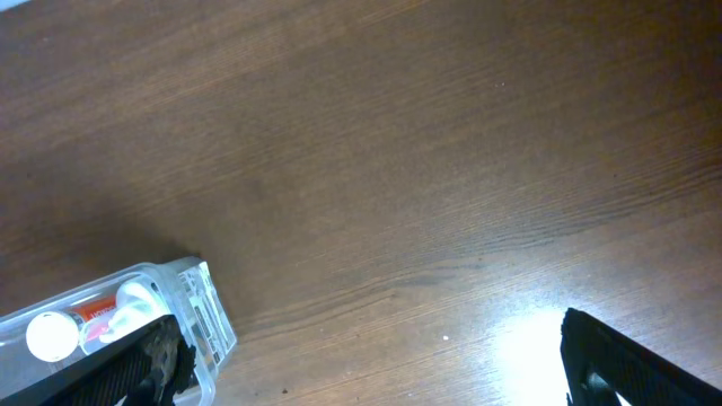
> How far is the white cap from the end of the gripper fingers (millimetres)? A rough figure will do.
266
